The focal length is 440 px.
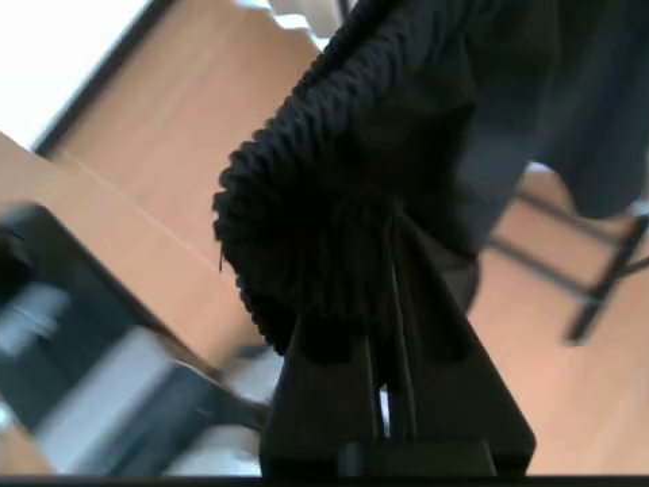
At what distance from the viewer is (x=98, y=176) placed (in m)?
1.578

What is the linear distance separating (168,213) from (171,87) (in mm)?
499

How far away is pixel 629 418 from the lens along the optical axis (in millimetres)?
1053

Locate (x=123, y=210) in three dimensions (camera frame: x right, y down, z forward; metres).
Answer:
(-0.684, -0.114, 1.516)

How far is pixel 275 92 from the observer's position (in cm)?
153.0

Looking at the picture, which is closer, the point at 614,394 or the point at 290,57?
the point at 614,394

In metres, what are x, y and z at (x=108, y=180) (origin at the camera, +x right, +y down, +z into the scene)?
(-0.758, -0.222, 1.564)

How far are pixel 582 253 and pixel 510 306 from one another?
24.4 cm

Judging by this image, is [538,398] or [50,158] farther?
[50,158]

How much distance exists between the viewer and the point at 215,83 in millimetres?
1594

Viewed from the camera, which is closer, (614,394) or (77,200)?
(614,394)

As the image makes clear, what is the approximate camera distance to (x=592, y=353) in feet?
3.638

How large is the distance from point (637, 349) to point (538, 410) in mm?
294

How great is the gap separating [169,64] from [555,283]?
1517mm

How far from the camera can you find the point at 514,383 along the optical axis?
3.702ft

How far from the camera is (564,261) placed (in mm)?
1185

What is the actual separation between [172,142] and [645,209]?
4.827ft

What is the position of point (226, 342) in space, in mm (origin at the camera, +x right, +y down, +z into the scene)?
(-291, 295, 1317)

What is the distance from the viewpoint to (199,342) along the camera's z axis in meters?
1.331

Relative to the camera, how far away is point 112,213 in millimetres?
1522

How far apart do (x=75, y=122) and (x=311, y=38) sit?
36.95 inches
